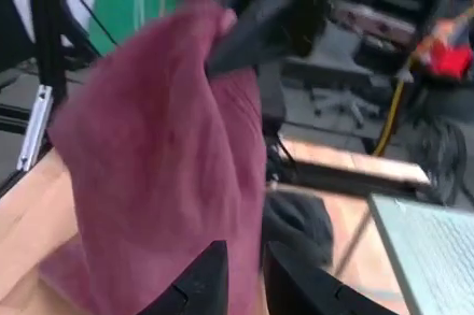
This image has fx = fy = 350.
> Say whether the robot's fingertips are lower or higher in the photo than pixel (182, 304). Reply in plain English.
In the photo, the robot's fingertips appear higher than pixel (182, 304).
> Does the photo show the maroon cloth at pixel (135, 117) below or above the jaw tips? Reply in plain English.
The maroon cloth at pixel (135, 117) appears above the jaw tips in the photo.
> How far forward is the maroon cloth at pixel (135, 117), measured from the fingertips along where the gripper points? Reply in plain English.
Measured along the approach axis, the fingertips are short of the maroon cloth by 0.092m.
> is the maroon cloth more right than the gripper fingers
no
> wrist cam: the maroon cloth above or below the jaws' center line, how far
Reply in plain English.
Seen from the wrist camera, the maroon cloth sits off the gripper axis vertically, at 0.029m up.
